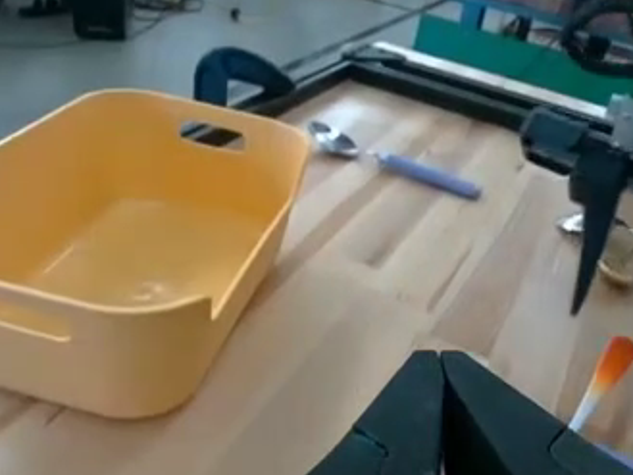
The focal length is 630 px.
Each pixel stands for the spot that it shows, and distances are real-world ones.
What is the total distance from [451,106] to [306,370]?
45.5 cm

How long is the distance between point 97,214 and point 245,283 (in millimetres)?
145

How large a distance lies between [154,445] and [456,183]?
34.2cm

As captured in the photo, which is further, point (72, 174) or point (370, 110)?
point (370, 110)

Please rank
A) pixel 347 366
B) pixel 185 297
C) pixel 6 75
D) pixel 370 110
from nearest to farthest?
pixel 347 366, pixel 185 297, pixel 370 110, pixel 6 75

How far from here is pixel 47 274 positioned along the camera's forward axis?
37.8 cm

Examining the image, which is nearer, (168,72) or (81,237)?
(81,237)

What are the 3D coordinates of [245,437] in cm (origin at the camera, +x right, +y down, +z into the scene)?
(-3.3, 9.4, 29.3)

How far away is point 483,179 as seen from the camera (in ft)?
1.84

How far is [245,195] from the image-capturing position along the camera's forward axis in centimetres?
43.9

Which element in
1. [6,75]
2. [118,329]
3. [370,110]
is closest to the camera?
[118,329]

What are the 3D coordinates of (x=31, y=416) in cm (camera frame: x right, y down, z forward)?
(-12.8, 8.2, 29.3)

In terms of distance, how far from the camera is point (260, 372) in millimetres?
329

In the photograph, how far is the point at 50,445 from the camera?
281 millimetres

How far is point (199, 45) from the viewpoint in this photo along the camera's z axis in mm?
3596

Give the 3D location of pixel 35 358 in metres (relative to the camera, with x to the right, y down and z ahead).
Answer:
(-0.118, 0.052, 0.275)

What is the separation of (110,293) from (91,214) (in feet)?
0.25

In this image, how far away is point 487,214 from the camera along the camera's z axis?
0.50m

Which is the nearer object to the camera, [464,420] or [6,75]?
[464,420]

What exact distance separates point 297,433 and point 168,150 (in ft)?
0.78

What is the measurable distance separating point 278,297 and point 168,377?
116 millimetres

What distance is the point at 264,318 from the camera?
0.37 m

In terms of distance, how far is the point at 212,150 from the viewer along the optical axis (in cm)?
44.0
